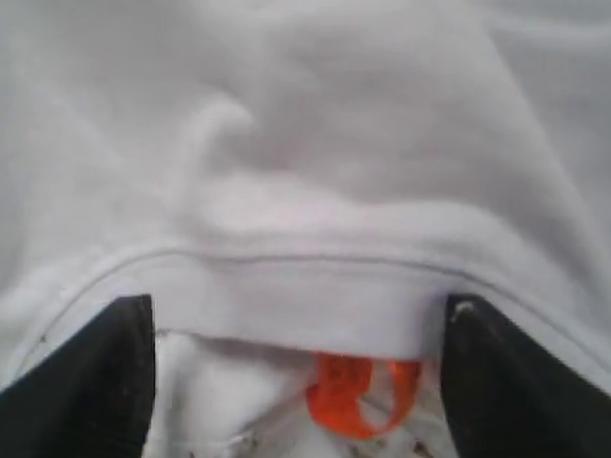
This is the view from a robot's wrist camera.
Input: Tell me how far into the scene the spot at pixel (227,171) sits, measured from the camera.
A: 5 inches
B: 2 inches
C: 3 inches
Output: A: 5 inches
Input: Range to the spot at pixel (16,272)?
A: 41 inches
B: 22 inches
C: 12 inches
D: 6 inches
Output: D: 6 inches
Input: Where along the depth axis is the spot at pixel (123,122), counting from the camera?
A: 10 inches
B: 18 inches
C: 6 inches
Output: C: 6 inches
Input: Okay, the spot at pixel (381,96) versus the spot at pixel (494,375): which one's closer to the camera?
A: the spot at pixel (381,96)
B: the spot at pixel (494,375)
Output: B: the spot at pixel (494,375)
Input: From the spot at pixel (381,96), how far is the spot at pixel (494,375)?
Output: 2 inches.
